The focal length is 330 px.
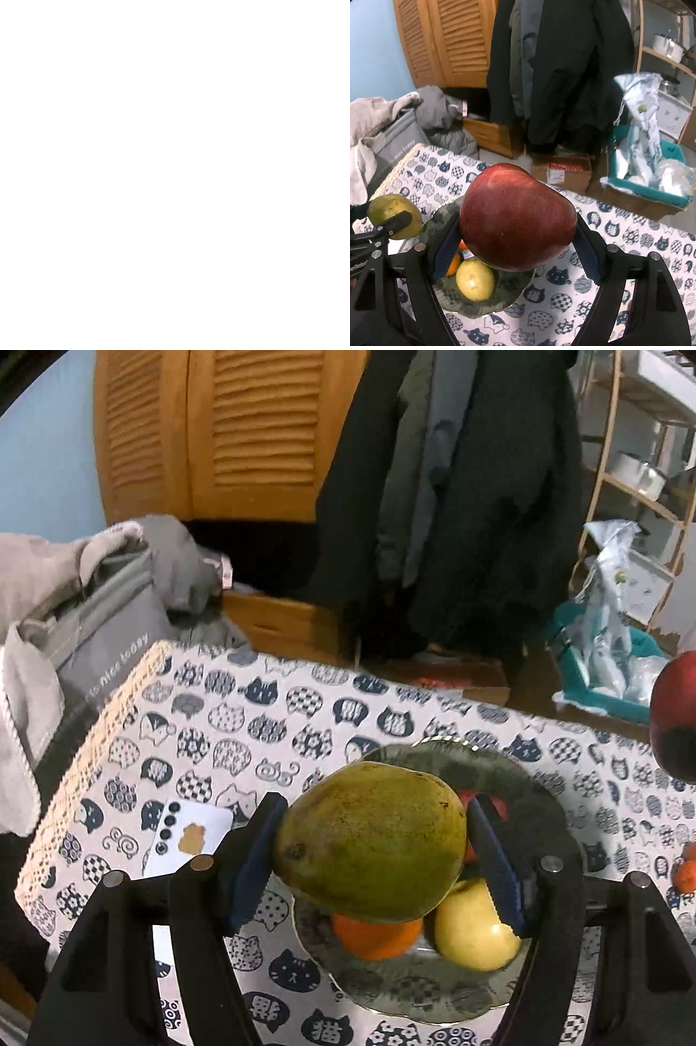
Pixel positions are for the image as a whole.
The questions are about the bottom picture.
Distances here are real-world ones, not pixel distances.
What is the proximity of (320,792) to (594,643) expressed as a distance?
23.95 inches

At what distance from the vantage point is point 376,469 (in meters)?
0.419

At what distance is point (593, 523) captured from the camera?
348 mm

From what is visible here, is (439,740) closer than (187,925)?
No

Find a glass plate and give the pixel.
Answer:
(538,794)

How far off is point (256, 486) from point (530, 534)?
53.2 cm

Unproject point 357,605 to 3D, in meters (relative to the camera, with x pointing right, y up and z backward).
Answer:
(0.020, 0.226, -0.784)

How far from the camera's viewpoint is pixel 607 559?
363 millimetres

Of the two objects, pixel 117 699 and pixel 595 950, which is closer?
pixel 595 950

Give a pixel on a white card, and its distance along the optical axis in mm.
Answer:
[190,841], 252 mm

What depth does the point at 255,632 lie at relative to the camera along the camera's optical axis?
840mm

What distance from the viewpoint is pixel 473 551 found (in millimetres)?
432

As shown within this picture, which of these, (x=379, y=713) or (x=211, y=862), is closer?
(x=211, y=862)

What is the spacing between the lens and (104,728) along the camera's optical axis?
307 mm

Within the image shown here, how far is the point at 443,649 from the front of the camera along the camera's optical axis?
0.813 metres

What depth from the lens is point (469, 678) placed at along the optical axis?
2.409ft

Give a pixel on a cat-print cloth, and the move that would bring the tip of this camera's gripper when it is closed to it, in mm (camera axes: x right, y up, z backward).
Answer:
(270, 720), offset (-94, 17, -218)

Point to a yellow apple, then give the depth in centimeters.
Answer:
(471, 928), 16.9 centimeters

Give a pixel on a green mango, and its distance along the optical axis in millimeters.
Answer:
[372,841], 81 millimeters

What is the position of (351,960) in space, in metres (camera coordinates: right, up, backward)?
(-0.002, -0.204, -0.195)

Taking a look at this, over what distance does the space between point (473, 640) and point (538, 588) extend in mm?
224

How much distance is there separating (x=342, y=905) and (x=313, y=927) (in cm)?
18.1

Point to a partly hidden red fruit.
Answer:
[468,799]
